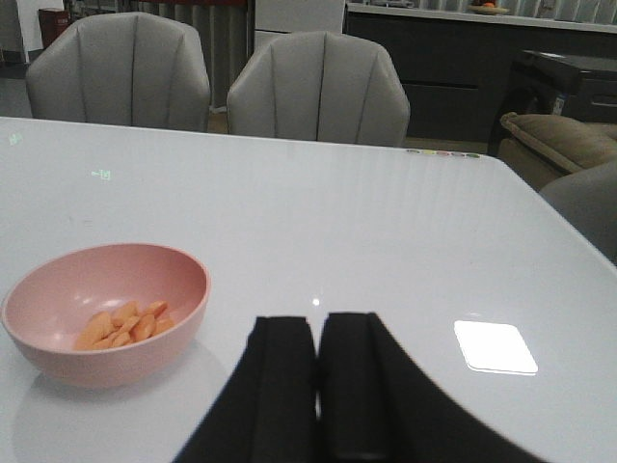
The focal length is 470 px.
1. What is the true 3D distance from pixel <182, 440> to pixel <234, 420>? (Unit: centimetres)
26.3 centimetres
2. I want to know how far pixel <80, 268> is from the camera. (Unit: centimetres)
38.5 centimetres
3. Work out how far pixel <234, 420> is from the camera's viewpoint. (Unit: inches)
3.0 inches
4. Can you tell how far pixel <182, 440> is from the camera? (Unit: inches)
12.0 inches
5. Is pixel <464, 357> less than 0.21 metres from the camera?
no
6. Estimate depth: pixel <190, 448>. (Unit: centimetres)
7.0 centimetres
